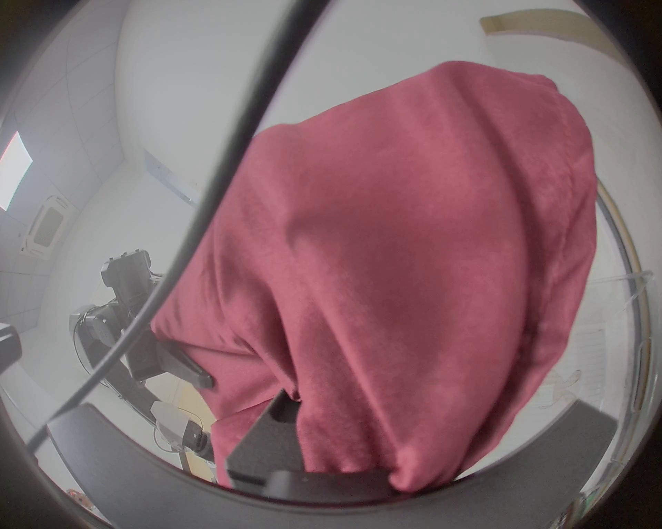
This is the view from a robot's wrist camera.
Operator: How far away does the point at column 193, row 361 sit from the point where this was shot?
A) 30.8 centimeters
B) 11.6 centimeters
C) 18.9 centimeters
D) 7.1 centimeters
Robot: B) 11.6 centimeters
